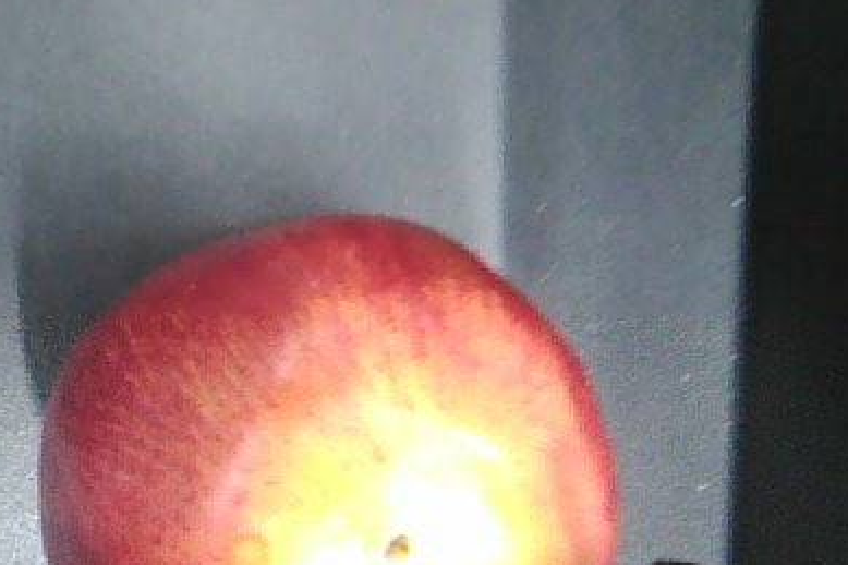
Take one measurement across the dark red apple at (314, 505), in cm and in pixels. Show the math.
Real size ~ 7.6 cm
Endpoints: (49, 554), (611, 452)
Size in pixels = sqrt((611 - 49)**2 + (554 - 452)**2) = 571 px
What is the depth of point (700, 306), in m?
0.198
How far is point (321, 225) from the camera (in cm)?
14.4
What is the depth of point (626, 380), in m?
0.200
